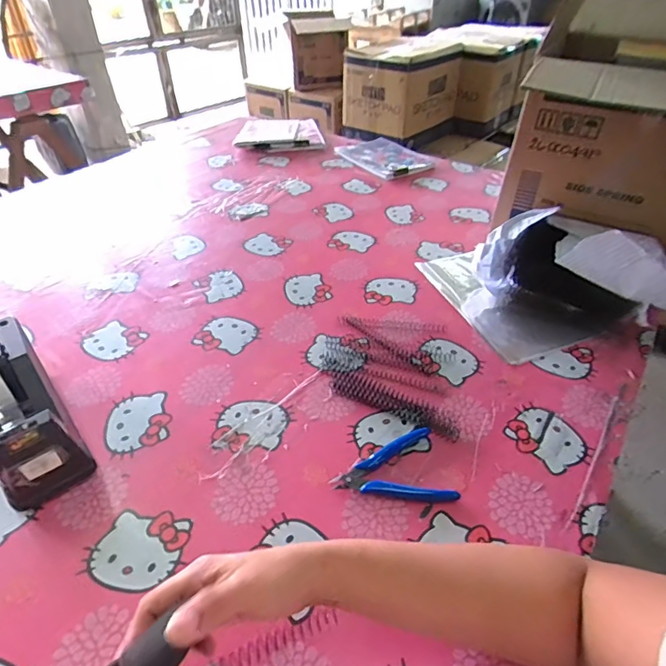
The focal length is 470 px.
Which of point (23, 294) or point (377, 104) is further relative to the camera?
point (377, 104)

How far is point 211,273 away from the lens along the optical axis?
2.548ft

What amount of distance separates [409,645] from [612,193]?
63.8 cm

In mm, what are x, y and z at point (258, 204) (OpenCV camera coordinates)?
(-155, -268, 974)

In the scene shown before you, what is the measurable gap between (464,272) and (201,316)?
414 mm

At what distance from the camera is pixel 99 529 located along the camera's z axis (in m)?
0.446

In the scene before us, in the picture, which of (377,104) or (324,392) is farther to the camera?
(377,104)

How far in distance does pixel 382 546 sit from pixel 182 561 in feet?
0.647

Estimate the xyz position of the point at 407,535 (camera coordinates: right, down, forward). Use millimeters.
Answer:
(70, 192, 443)

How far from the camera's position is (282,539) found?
439 millimetres

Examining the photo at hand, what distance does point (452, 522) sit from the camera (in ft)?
1.482

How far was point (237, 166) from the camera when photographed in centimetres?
114.5

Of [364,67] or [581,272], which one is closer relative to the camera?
[581,272]

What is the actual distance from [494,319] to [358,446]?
0.313 m

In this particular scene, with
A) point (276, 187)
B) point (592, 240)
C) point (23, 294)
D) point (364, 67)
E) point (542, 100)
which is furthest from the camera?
point (364, 67)

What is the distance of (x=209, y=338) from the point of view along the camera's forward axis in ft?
2.134

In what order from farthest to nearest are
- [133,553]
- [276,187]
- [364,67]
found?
[364,67]
[276,187]
[133,553]

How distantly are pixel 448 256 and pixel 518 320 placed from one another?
17.2 cm

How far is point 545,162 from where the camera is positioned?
689 millimetres

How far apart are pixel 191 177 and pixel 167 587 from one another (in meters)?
0.996

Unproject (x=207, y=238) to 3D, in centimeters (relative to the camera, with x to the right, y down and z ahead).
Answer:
(-23.2, -17.4, 86.4)

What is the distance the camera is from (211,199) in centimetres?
100.1

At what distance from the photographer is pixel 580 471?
497 millimetres
